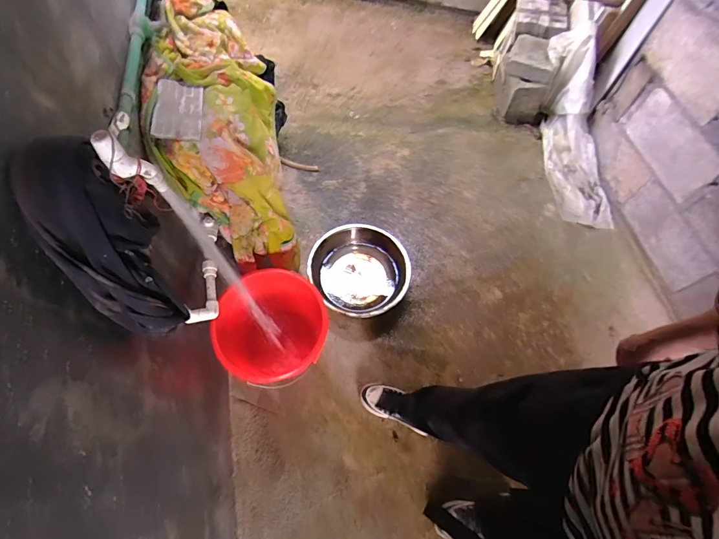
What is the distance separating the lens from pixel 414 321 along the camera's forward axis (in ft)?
4.333

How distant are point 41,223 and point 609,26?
5.843 feet

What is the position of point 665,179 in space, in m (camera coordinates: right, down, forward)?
(1.036, -0.304, 1.265)

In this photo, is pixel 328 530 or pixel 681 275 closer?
pixel 328 530

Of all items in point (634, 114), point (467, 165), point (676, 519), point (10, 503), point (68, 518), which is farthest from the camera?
point (467, 165)

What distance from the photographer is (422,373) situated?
4.120 feet

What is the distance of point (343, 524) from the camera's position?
1061 mm

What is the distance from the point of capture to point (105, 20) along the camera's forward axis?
743mm

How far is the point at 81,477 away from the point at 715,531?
0.612 meters

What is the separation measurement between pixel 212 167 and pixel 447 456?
1.051 metres

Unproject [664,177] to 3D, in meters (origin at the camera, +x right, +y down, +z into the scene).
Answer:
(1.032, -0.312, 1.263)

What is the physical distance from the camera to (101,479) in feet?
1.651

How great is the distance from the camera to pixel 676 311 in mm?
1303

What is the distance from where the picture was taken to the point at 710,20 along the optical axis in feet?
3.374

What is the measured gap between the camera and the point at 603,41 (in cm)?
139.4

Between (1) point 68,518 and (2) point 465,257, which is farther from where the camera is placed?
(2) point 465,257

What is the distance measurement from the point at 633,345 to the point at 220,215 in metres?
0.913

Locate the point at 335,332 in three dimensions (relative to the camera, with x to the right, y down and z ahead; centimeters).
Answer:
(-8.4, 21.9, 129.6)

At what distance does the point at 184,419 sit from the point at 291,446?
0.452m

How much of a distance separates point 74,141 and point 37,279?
0.170 m

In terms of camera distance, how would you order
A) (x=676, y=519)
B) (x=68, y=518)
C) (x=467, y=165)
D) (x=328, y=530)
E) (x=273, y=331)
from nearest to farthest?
(x=676, y=519) → (x=68, y=518) → (x=273, y=331) → (x=328, y=530) → (x=467, y=165)

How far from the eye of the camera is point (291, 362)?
1.177m

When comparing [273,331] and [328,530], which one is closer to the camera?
[273,331]
